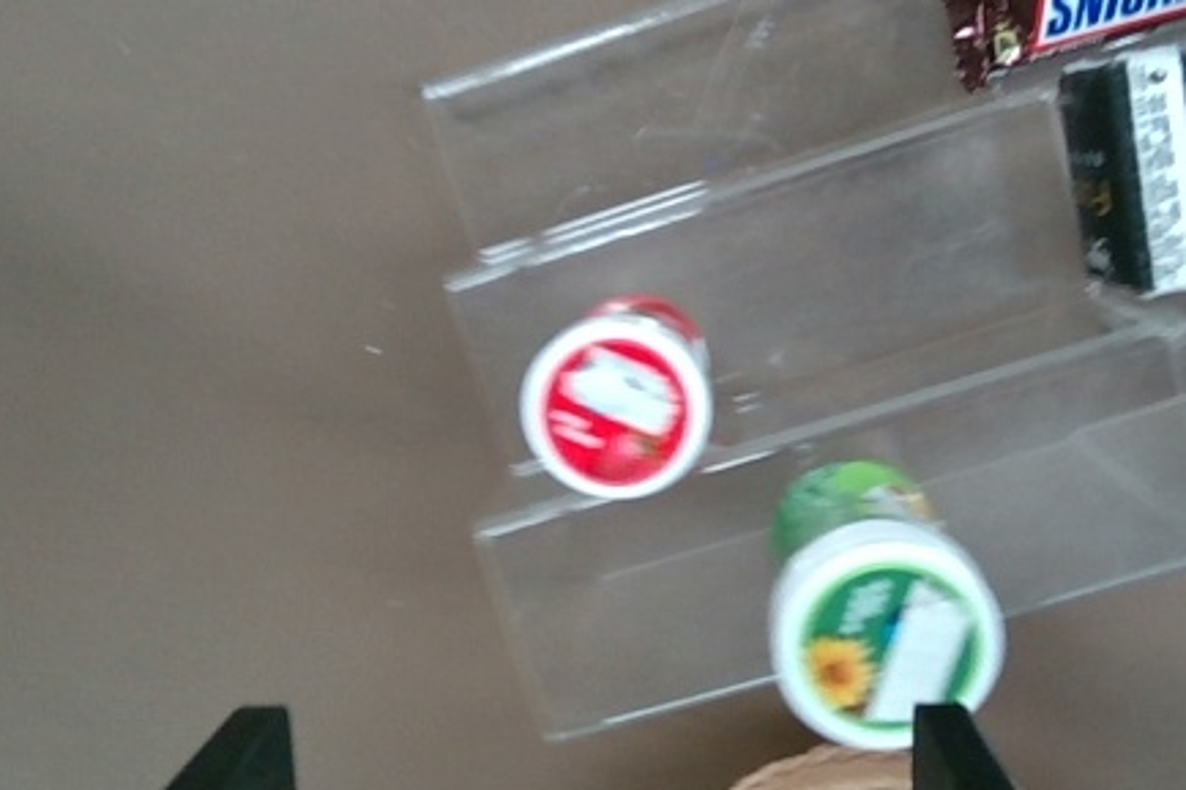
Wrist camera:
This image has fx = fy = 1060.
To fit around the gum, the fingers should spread 56 millimetres.
